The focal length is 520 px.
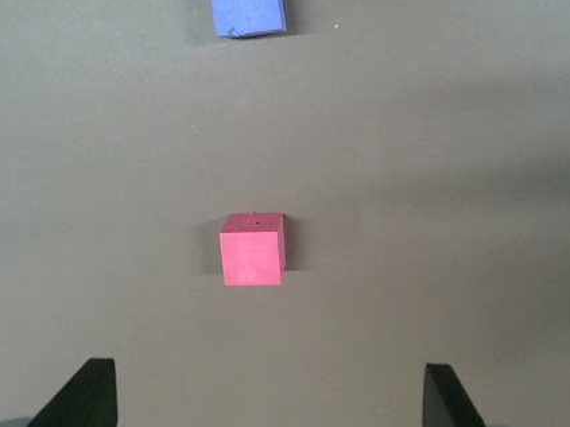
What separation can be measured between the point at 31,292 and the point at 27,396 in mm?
150

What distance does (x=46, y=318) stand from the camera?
64.9 centimetres

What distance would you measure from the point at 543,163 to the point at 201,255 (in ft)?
1.283

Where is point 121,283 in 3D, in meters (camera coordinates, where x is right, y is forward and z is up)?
(-0.193, 0.627, -0.082)

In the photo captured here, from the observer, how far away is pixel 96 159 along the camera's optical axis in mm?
582

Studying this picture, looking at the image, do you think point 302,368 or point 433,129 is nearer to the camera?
point 433,129

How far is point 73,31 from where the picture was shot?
54.1 cm

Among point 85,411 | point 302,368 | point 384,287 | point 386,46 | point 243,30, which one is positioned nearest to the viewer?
point 85,411

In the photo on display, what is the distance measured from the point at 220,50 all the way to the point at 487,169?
0.309 metres

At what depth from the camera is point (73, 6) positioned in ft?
1.749

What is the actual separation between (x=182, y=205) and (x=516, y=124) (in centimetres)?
37.2

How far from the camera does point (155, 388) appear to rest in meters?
0.669

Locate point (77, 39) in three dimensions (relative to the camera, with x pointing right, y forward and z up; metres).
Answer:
(-0.216, 0.543, 0.181)

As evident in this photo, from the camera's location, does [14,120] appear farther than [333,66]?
Yes

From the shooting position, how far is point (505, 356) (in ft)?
2.028

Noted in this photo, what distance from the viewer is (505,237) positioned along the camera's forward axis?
0.573 meters

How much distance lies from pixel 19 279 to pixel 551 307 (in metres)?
0.628

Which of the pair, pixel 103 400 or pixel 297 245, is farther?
pixel 297 245

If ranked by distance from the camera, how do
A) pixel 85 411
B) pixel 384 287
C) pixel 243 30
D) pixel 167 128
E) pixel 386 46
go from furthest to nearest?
pixel 384 287
pixel 167 128
pixel 386 46
pixel 243 30
pixel 85 411

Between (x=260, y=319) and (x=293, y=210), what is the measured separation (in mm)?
142

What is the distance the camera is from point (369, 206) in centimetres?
57.5

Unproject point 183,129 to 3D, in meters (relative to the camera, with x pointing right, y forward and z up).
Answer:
(-0.109, 0.564, 0.090)

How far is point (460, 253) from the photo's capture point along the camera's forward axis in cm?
58.3
